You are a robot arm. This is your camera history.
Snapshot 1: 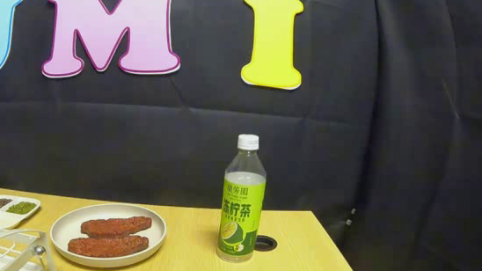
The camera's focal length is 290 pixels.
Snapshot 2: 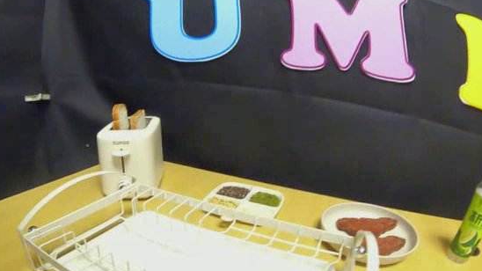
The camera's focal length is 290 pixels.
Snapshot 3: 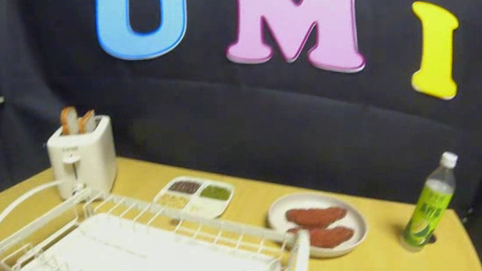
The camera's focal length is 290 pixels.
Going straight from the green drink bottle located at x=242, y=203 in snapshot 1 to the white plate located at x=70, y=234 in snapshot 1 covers 0.310 m.
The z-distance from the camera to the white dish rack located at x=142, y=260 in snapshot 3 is 0.395 m.
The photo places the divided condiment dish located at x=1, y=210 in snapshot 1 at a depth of 0.421 m.
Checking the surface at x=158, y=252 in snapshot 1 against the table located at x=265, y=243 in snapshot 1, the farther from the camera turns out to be the table located at x=265, y=243 in snapshot 1.
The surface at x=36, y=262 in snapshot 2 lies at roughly 0.308 m from the camera.
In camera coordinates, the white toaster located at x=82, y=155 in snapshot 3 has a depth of 0.511 m.
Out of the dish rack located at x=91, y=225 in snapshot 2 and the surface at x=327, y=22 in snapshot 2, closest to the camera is the dish rack located at x=91, y=225 in snapshot 2.
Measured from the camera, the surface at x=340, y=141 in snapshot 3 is 0.759 m away.
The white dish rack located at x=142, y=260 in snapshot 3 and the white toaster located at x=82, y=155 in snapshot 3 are 0.275 m apart.
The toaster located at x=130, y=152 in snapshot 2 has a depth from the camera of 0.534 m.
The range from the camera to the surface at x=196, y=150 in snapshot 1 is 0.712 m.
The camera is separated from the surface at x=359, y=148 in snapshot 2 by 0.728 m.
